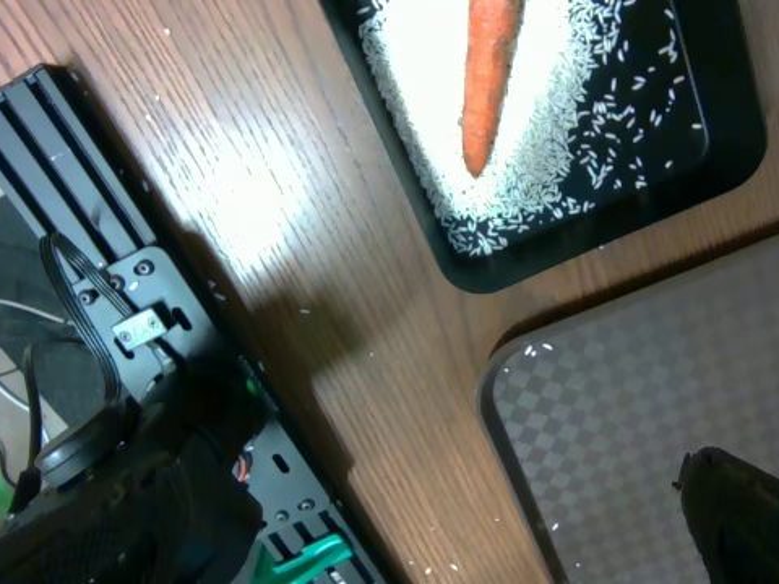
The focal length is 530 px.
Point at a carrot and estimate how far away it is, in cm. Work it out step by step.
Location: (490, 49)
Edges: (465, 83), (505, 89)
Span in the image = sqrt((505 - 465)^2 + (89 - 83)^2) = 40 px
Real span ≈ 2.2 cm
Depth = focal length * real span / span in the image = 530 * 2.2 / 40 = 29.1 cm
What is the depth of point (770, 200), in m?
0.326
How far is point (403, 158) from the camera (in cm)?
30.4
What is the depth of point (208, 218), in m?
0.315
